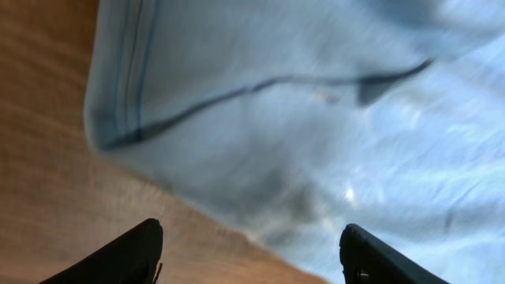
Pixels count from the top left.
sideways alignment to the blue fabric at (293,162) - right 2 cm
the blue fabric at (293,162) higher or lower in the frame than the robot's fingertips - higher
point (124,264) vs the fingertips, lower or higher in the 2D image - lower
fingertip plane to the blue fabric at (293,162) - 3 cm
